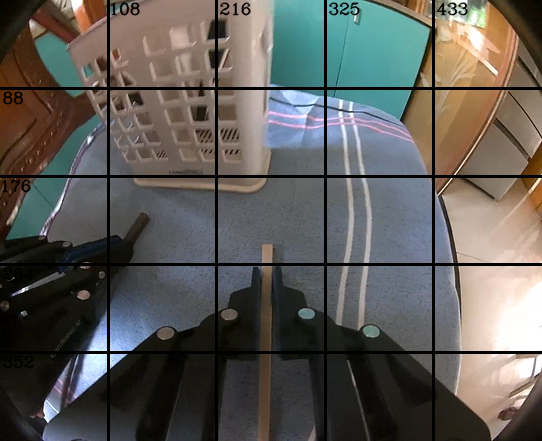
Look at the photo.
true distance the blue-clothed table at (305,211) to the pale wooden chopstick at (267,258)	5 cm
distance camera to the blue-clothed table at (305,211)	16 cm
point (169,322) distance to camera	11 cm
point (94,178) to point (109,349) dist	19 cm
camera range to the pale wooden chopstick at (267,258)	13 cm
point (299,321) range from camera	7 cm
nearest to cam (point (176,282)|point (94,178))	point (176,282)
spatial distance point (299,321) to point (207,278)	8 cm
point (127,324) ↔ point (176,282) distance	5 cm
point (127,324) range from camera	11 cm
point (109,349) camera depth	10 cm
